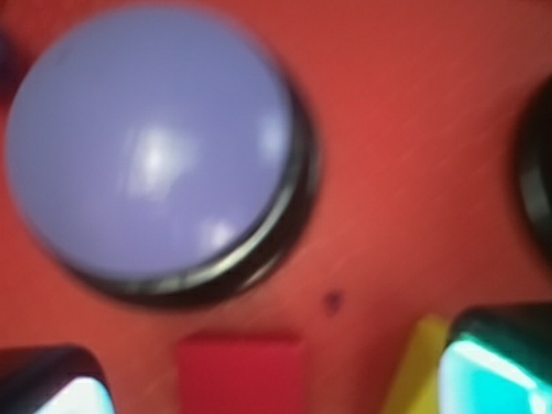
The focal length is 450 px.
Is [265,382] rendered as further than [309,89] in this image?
No

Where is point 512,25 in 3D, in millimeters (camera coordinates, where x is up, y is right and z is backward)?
(63, 81, -148)

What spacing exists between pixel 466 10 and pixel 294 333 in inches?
4.81

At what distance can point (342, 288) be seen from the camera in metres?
0.13

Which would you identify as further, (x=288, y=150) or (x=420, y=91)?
(x=420, y=91)

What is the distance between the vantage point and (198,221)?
103mm

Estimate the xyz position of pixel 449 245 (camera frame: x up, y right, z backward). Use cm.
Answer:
(-1.2, 5.3, -13.4)

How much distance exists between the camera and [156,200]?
4.03 inches

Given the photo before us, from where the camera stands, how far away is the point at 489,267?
13.2 centimetres

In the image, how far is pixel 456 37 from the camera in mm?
147

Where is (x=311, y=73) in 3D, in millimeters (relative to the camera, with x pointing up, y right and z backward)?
(43, 12, -146)

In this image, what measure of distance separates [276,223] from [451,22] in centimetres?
9.6

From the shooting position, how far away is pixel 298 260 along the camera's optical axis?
0.14m

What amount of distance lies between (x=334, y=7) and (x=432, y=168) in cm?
6.4

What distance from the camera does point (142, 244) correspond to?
0.10 meters

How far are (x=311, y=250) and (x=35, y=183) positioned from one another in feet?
0.25

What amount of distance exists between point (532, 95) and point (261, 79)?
95mm

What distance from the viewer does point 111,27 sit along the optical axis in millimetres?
110

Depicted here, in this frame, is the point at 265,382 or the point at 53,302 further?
the point at 53,302

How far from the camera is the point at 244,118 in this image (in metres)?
0.10

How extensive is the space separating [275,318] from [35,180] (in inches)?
2.91
